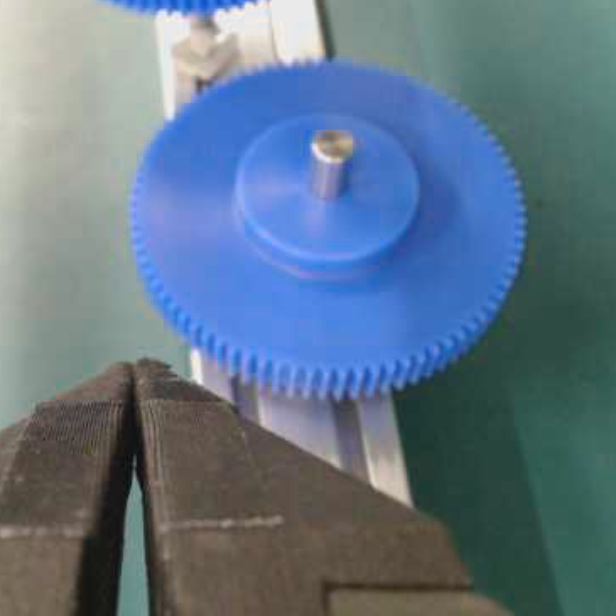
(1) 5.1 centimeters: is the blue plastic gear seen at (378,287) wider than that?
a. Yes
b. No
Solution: a. Yes
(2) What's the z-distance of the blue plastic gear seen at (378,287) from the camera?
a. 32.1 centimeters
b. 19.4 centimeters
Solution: a. 32.1 centimeters
